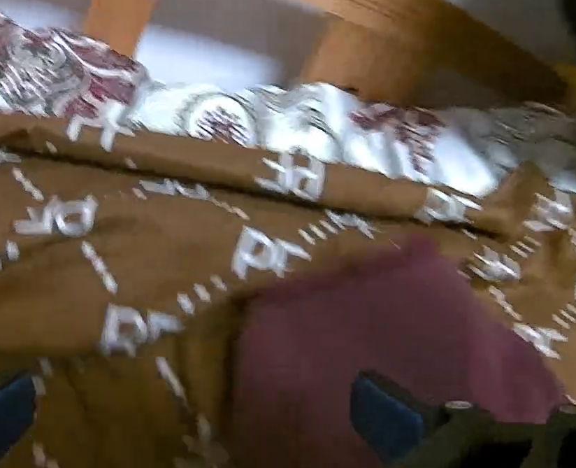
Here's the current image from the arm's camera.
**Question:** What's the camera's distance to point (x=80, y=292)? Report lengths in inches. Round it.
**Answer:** I'd say 8 in.

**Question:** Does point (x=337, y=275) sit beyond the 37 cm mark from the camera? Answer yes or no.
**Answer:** No.

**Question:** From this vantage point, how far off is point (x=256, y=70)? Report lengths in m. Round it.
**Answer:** Roughly 0.45 m.

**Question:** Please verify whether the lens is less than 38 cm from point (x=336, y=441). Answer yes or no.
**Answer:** Yes.

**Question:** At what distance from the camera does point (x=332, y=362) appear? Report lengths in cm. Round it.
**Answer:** That's 19 cm.

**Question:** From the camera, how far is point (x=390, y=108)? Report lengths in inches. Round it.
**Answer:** Point (x=390, y=108) sits about 17 in away.

